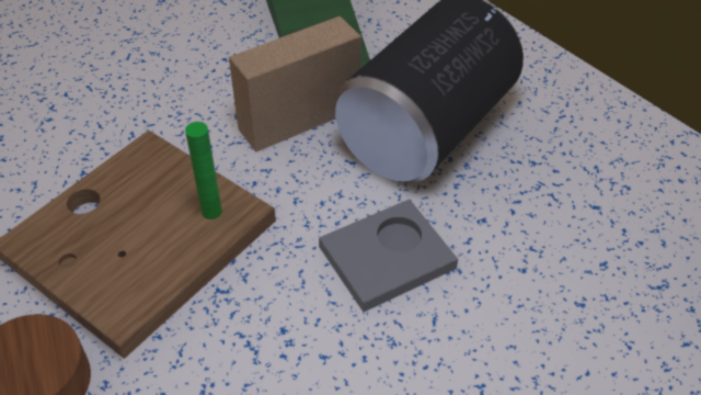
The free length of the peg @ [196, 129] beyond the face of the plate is 65 millimetres.
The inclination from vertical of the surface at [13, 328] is 90 deg.
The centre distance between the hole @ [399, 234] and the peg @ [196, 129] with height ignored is 109 millimetres.
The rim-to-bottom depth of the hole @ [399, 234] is 6 millimetres.
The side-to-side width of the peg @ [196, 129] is 12 millimetres.
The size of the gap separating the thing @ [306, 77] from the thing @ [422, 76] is 10 millimetres.
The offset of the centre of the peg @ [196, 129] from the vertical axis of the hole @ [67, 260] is 83 millimetres.
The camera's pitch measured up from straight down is 42 deg.
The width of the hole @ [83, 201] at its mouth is 19 millimetres.
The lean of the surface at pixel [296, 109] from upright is 0 deg.
